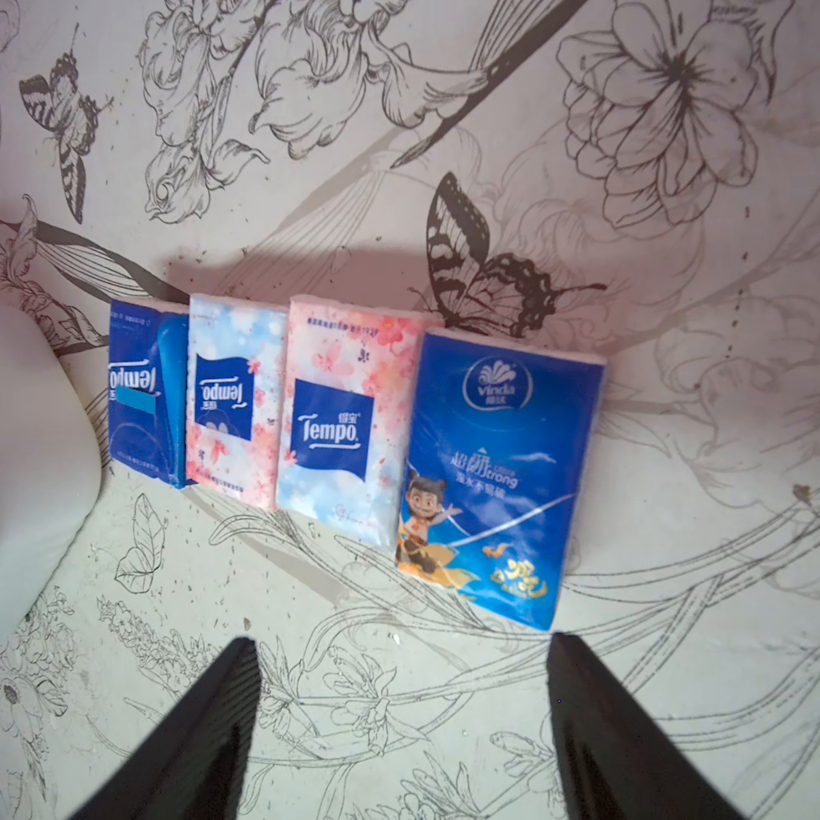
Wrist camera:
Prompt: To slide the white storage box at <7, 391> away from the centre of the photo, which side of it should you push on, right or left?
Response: right

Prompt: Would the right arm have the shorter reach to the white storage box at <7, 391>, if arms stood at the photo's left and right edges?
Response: no

